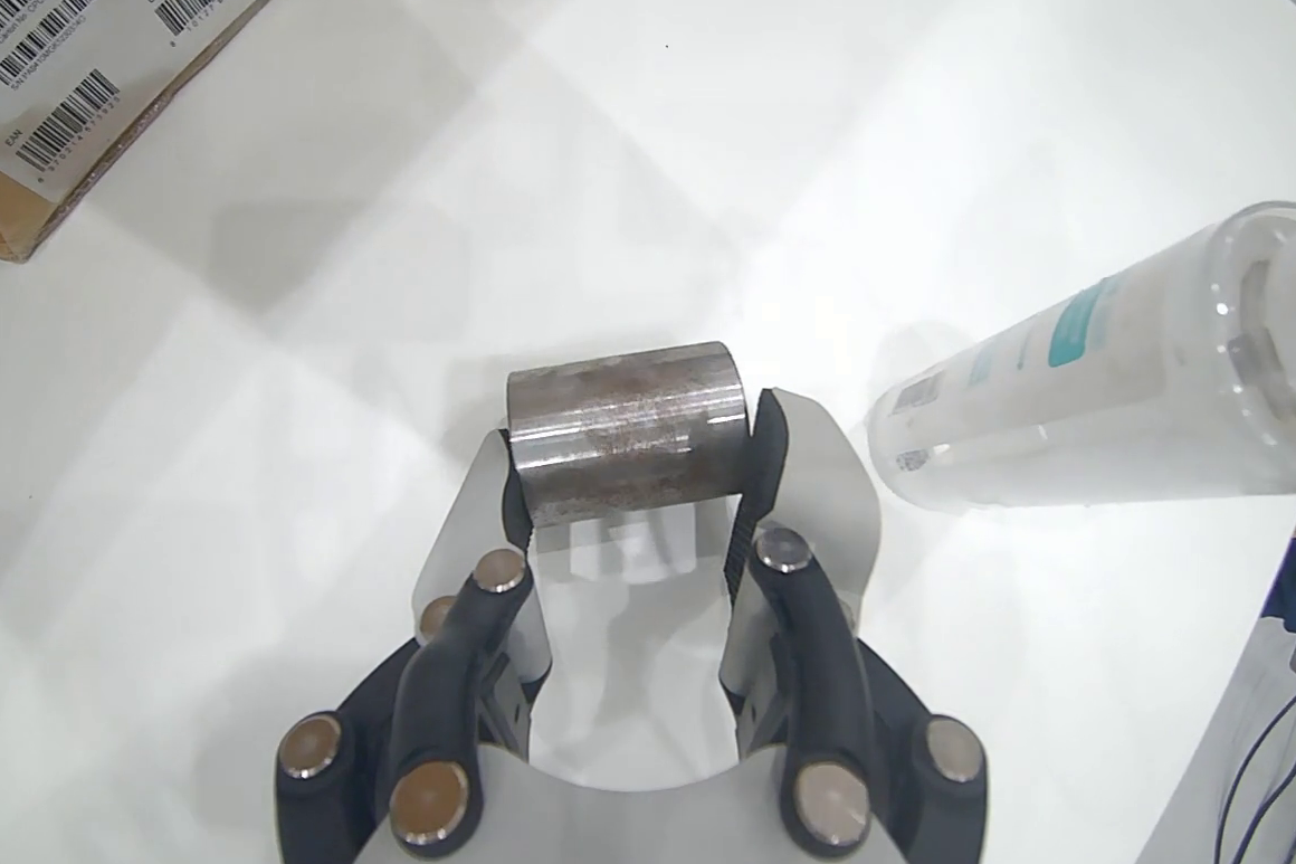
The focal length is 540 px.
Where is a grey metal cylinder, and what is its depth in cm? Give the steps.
Position in the image: (625, 433)
Endpoints: (512, 451), (746, 415)
Size in the image = √((746 − 512)² + (451 − 415)²) = 237 px
Actual size ≈ 4.8 cm
Distance from the camera = focal length × actual size ÷ size in the image = 540 × 4.8 ÷ 237 = 10.9 cm
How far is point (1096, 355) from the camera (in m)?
0.08
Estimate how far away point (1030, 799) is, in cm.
13.6
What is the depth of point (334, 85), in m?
0.16
